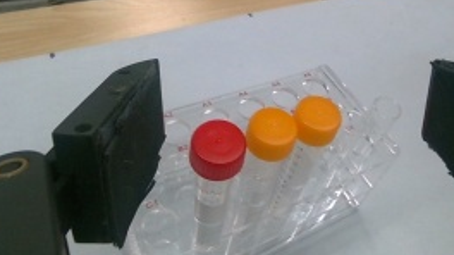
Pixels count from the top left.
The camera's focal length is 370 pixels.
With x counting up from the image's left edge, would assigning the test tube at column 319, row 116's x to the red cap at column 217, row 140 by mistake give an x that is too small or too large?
Too large

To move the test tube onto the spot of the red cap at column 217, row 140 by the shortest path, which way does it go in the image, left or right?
Left

